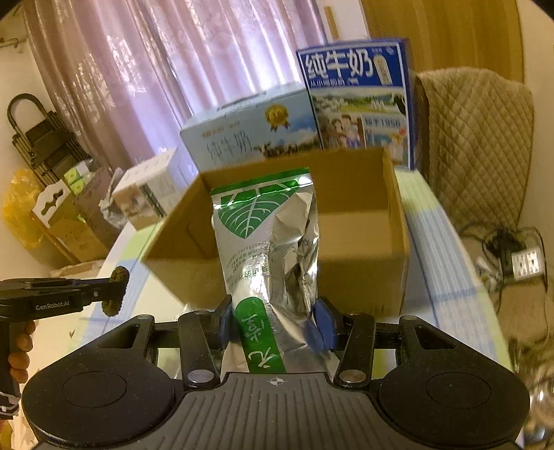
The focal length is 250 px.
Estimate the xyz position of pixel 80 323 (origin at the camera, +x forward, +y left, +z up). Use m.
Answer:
(0.454, 0.459, -0.196)

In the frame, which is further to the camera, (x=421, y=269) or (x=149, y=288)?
(x=149, y=288)

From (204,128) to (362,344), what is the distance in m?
0.511

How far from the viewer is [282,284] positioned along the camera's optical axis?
126mm

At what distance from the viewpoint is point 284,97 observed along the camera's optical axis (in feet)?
1.465

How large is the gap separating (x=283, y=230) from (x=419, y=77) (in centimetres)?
55.4

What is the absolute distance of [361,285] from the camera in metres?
0.253

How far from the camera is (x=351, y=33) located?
53.8 cm

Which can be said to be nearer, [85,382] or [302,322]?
[85,382]

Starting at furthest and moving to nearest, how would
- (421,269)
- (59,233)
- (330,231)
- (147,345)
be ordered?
(59,233) → (330,231) → (421,269) → (147,345)

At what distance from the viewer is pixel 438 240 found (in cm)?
35.5

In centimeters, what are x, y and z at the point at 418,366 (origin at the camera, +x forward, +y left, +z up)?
(5.6, -3.8, -3.4)

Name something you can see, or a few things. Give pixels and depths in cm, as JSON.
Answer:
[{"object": "foil bag", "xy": [270, 249], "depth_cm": 13.2}]

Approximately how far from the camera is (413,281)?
0.325 meters

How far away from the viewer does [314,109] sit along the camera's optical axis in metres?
0.520

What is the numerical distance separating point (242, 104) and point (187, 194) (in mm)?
222

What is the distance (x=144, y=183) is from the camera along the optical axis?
0.552 m

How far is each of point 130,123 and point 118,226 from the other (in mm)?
757
